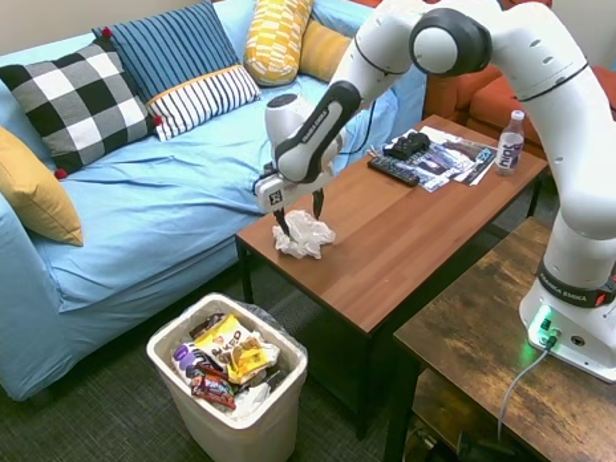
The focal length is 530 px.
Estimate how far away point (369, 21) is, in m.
0.889
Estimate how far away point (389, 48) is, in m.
0.870
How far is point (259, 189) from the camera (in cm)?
116.9
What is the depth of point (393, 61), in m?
0.886
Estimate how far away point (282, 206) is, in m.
1.222
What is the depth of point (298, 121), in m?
1.098
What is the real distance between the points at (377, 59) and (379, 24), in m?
0.057
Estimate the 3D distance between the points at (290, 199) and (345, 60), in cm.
40.8
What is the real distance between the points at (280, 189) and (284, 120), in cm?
17.9
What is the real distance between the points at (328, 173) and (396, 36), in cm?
47.1
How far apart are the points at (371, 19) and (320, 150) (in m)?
0.255
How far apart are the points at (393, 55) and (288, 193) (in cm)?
45.9
